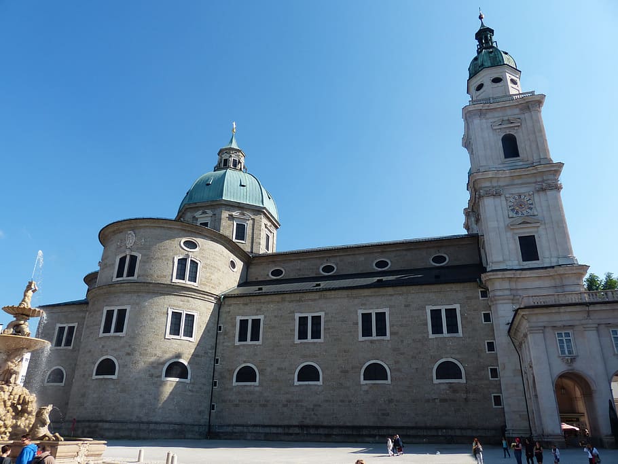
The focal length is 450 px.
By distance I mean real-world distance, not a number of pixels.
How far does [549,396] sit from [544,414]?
2.90ft

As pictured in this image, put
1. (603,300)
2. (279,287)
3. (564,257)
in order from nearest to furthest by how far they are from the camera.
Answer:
(603,300) → (564,257) → (279,287)

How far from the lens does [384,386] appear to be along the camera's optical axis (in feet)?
88.8

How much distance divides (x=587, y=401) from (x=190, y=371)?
2192cm

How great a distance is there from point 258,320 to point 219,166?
21695mm

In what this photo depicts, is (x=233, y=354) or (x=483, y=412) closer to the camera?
(x=483, y=412)

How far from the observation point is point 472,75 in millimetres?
36969

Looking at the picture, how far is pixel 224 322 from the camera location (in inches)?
1250

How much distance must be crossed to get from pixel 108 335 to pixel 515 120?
3153cm

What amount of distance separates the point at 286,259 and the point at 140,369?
45.5 ft

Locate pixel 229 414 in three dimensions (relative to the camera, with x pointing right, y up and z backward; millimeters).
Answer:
(-5104, -11684, -29062)

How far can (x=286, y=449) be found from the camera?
22.2m

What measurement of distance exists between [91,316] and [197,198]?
15.5 metres

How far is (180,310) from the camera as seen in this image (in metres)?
29.6

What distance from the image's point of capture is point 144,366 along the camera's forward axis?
90.0 feet

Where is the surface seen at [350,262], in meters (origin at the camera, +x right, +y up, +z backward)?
(3.23, -2.36, -35.09)

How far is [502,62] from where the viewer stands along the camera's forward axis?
116 ft

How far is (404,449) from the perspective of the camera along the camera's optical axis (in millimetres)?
22875

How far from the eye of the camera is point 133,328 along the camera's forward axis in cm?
2827

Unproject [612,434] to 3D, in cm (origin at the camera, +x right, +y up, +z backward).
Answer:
(1286, -858, -1927)

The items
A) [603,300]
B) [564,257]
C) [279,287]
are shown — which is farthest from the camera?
[279,287]

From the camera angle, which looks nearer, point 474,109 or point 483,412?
point 483,412
